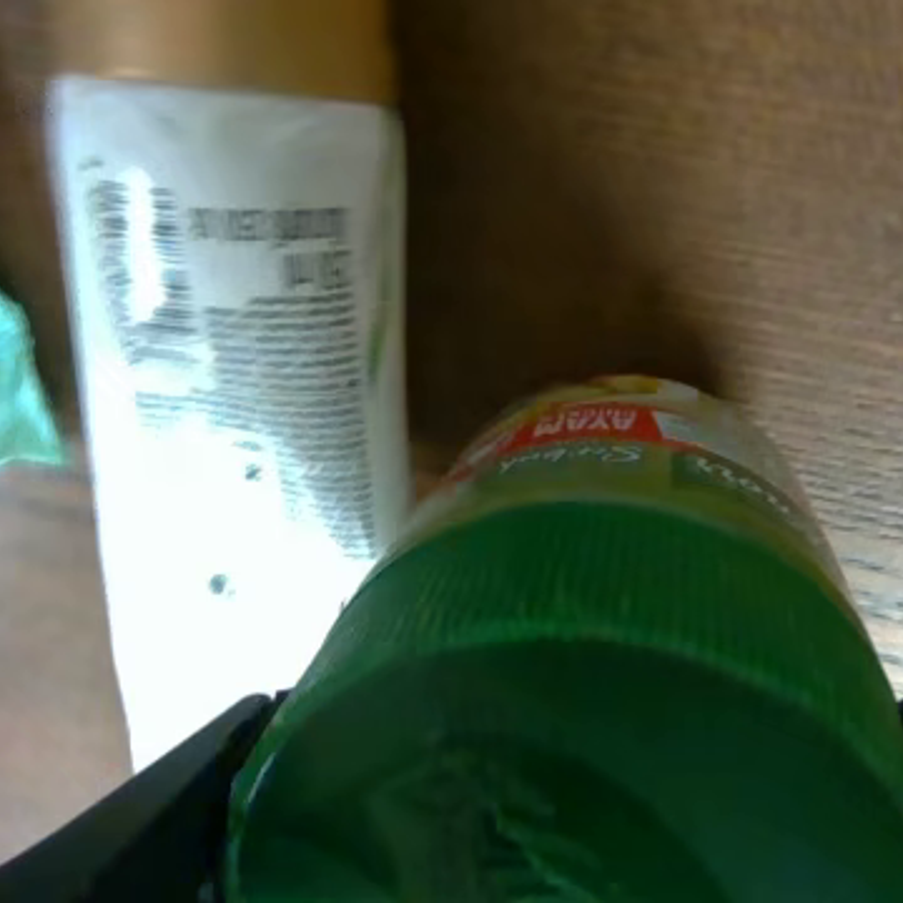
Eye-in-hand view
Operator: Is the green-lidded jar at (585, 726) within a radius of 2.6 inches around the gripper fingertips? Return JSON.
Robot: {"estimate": true}
